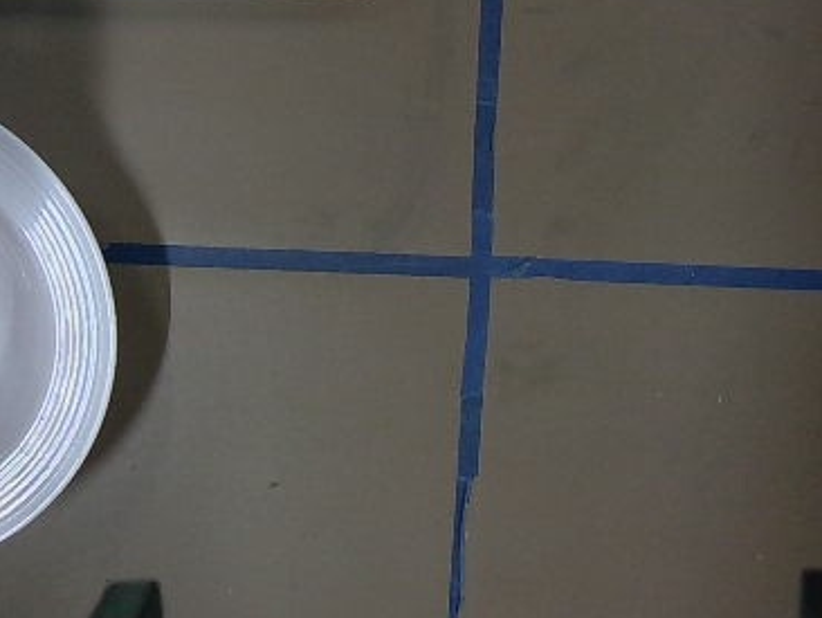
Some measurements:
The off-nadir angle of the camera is 12 degrees.
